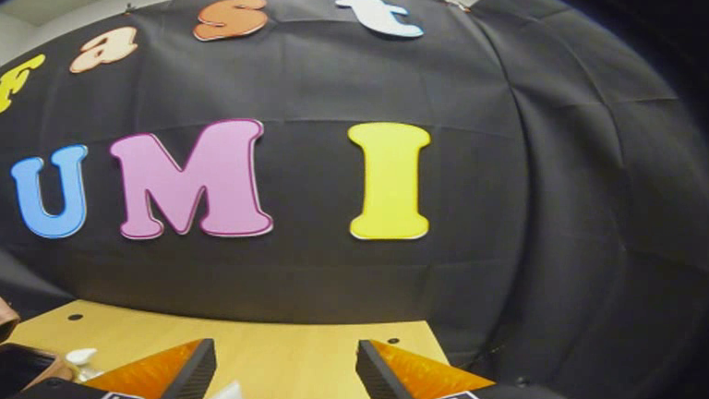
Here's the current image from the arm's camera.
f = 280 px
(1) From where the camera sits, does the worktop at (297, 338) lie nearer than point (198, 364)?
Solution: no
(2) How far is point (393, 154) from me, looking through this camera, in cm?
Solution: 58.5 cm
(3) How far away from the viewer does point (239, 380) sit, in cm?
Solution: 37.5 cm
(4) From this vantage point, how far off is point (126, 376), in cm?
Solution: 5.9 cm
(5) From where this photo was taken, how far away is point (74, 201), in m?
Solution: 0.451 m
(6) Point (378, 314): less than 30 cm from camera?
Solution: no
